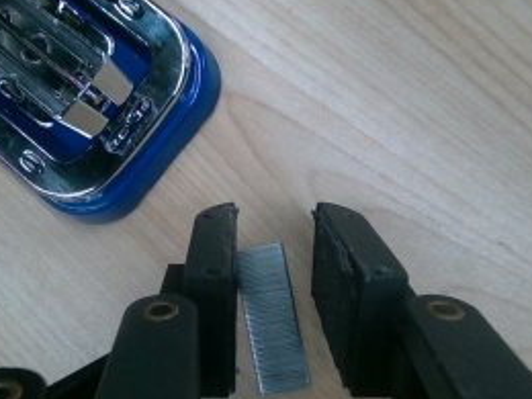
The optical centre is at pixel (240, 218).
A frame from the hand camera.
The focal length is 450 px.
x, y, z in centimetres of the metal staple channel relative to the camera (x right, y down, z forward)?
(0.5, 1.2, 9.5)
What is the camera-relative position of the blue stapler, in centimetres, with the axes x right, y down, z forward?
(-4.0, -3.4, 10.1)
